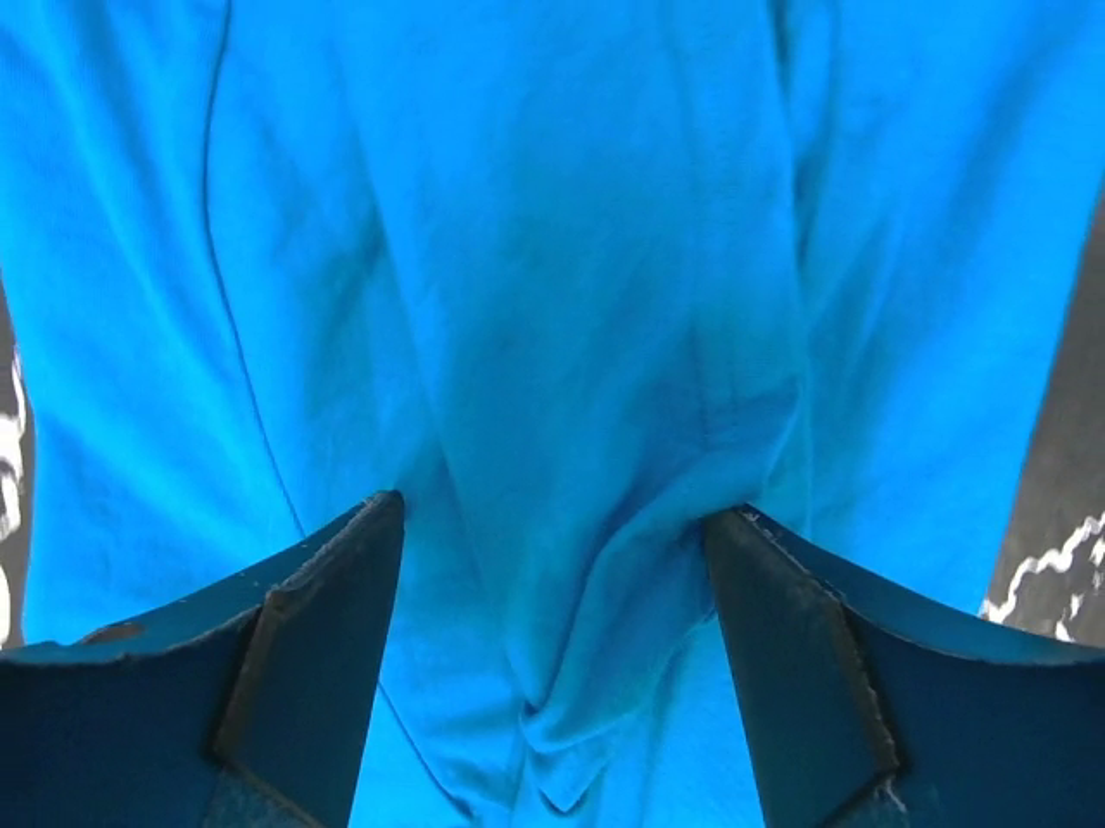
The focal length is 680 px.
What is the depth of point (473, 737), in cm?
16.1
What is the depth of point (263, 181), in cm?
14.1
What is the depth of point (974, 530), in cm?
14.7
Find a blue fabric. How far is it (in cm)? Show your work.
Position in the image: (584, 275)
Endpoints: (35, 413), (1035, 413)
Span in pixels = 1035 - 35 = 1000 px
Real span ≈ 22.3 cm
Depth = focal length · real span / span in pixels = 680 · 22.3 / 1000 = 15.2 cm
